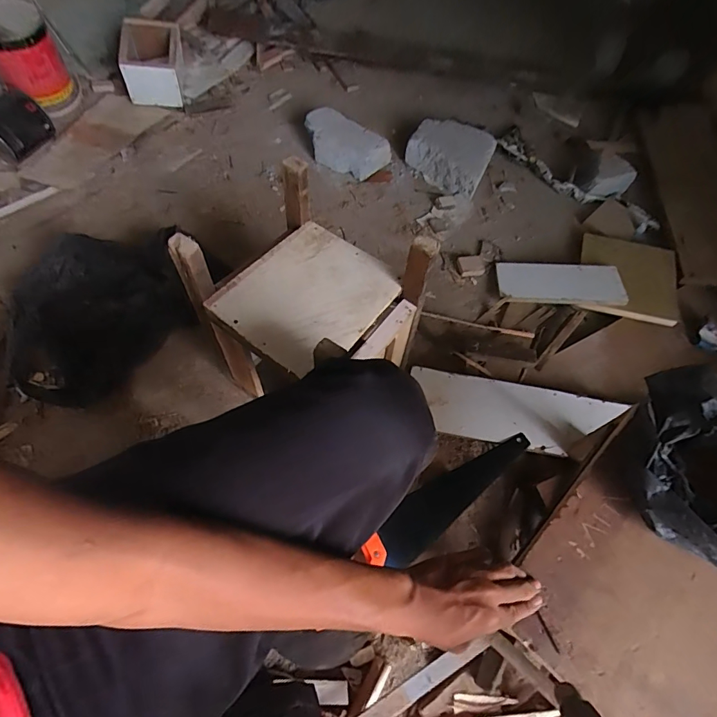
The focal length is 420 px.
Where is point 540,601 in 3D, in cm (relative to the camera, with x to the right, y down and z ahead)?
(19.3, 25.7, 44.9)

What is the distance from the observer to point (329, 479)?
1.154ft

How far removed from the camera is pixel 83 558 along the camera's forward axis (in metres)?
0.24

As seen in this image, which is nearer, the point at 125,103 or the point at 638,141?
the point at 125,103

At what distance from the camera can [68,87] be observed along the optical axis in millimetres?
1058

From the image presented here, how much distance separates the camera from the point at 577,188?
1.09 meters

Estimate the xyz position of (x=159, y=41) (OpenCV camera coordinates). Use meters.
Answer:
(-0.527, -0.841, 1.124)

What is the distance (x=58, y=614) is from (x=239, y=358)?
42.1cm

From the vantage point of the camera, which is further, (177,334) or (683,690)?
(177,334)

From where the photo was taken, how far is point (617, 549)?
1.562 ft

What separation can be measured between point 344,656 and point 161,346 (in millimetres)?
602

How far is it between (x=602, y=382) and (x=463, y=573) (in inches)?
23.43

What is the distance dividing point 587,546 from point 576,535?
1.5 cm

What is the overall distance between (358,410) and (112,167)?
983 millimetres

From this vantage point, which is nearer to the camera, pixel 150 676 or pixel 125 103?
pixel 150 676

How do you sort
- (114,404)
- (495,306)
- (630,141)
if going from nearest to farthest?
1. (114,404)
2. (495,306)
3. (630,141)

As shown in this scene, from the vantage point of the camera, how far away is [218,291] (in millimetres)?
570

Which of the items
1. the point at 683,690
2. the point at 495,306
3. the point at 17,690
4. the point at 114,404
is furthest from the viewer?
the point at 495,306

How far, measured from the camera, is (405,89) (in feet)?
4.13

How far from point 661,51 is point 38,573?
1.97 meters

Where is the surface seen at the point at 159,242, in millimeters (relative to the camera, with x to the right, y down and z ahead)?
(-346, -202, 738)

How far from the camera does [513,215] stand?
3.472 feet

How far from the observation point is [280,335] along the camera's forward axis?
1.800ft
